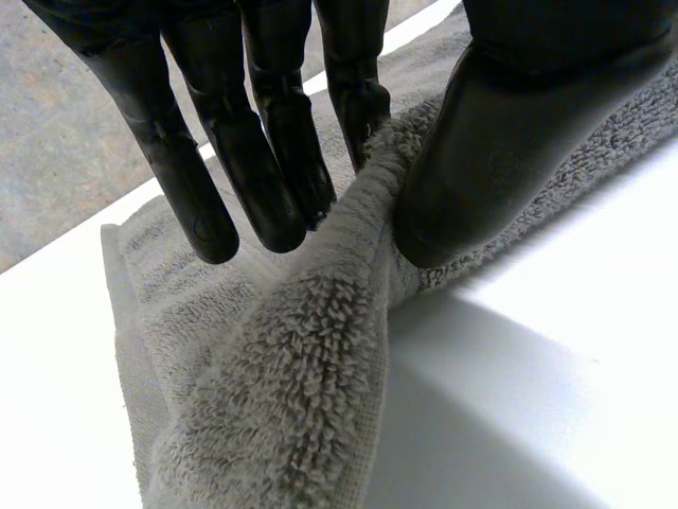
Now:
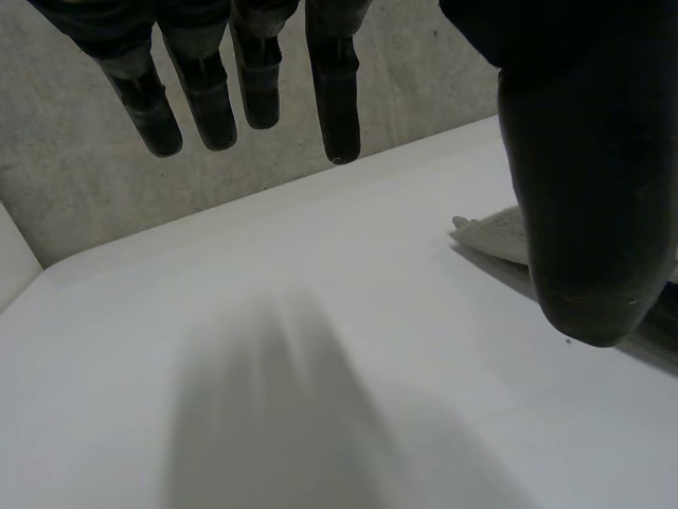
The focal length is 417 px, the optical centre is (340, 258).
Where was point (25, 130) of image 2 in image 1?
out of view
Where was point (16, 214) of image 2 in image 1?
out of view
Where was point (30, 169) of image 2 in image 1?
out of view
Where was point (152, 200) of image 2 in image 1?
[52, 205]
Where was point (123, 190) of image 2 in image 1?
[13, 201]
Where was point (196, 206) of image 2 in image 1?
[105, 199]
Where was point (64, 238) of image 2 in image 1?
out of view
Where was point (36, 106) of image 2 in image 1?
out of view
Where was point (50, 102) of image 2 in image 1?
out of view
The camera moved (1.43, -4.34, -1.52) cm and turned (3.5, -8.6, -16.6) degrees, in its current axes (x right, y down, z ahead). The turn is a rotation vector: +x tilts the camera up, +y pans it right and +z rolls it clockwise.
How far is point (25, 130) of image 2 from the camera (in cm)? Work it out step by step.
Match in image 1: out of view, so can't triangulate
Estimated depth ≈ 53.6 cm
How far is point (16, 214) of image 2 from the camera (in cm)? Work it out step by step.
Match in image 1: out of view, so can't triangulate
Estimated depth ≈ 56.3 cm
